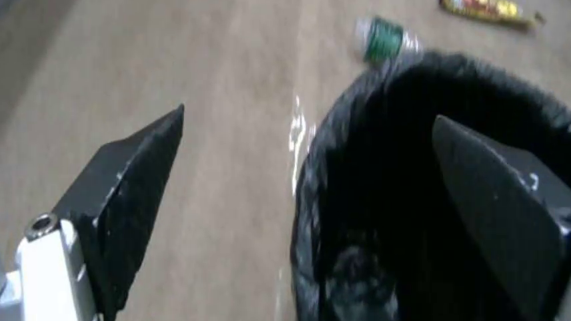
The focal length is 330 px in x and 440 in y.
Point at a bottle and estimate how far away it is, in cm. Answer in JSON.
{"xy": [381, 39], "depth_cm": 59.5}
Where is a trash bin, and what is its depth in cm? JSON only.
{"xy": [388, 265], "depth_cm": 41.8}
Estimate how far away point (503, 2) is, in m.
0.728
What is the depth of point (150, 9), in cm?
65.2
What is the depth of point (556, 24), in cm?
73.8
